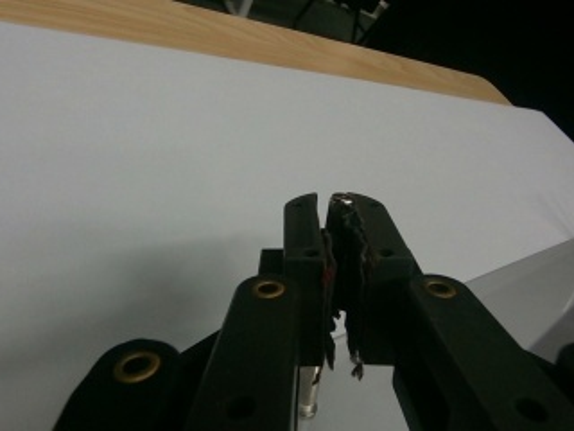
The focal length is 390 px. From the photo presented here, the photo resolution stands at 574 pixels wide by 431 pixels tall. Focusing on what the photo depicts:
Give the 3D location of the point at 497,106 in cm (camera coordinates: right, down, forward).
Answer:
(24.3, -12.5, 44.2)

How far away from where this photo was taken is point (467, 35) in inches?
45.40

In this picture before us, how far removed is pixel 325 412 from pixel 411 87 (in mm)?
369

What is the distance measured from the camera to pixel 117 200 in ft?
0.455

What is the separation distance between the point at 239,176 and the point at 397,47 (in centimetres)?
144.6

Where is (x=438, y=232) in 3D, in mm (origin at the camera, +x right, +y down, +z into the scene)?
(86, 10, 220)

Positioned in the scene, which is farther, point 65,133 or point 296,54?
point 296,54

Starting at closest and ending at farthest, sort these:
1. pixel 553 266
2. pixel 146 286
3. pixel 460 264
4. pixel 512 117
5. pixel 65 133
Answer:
pixel 146 286
pixel 65 133
pixel 460 264
pixel 553 266
pixel 512 117

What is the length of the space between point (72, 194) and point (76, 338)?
50mm

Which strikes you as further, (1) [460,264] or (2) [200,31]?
(2) [200,31]

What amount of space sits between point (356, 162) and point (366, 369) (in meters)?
0.127

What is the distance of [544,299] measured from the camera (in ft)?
0.743

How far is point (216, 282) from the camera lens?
5.36 inches

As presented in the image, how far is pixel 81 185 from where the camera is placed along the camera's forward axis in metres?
0.136

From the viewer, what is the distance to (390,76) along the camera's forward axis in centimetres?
39.4

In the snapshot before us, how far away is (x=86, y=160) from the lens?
5.63 inches

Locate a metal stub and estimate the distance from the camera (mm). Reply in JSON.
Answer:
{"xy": [309, 399], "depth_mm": 101}

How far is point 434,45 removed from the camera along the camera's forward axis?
4.147ft
